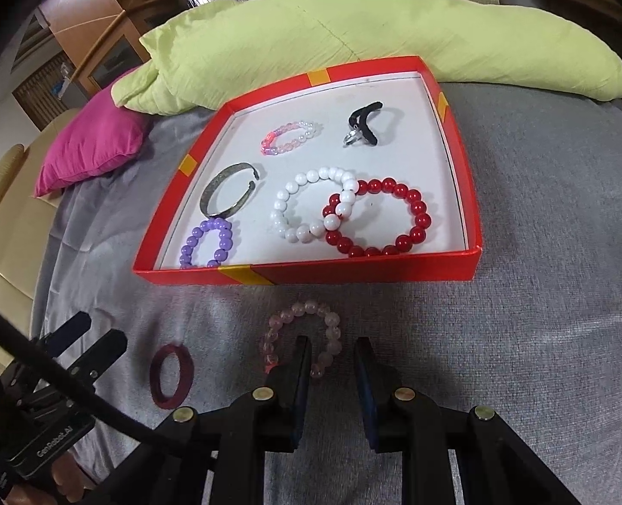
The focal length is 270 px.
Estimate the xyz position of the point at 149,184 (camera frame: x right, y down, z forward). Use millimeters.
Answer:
(-267, -117, 367)

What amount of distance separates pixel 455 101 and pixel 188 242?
29.0cm

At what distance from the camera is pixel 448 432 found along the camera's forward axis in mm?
57

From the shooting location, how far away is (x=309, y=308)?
14.4 centimetres

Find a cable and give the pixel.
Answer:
(66, 388)

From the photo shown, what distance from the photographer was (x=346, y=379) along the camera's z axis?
0.389 feet

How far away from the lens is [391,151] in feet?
0.60

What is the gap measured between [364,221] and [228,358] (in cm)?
11.9

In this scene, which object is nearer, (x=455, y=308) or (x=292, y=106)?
(x=455, y=308)

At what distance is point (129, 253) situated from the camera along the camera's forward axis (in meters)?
0.27

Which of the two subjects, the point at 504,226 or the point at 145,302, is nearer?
the point at 504,226

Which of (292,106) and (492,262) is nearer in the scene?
(492,262)

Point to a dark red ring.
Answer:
(171, 376)

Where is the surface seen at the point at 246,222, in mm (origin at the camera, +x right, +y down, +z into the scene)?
(-50, -24, 202)

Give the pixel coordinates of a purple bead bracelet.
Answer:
[208,242]

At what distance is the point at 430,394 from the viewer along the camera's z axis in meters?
0.10

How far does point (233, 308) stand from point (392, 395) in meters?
0.12

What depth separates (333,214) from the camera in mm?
152

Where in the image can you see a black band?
(362, 126)

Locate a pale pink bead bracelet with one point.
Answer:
[298, 337]

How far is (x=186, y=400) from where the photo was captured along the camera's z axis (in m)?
0.14

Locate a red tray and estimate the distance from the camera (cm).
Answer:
[324,272], 13.7 cm

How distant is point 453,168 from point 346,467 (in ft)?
0.61
